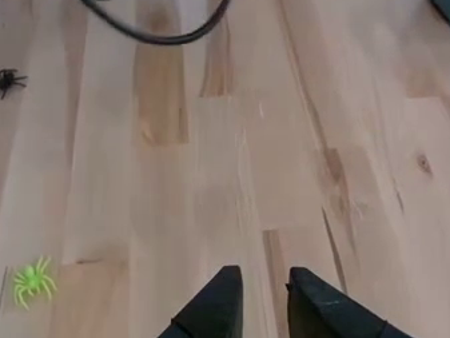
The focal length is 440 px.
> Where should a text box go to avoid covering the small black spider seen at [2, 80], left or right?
right
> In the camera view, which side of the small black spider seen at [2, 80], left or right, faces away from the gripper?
left
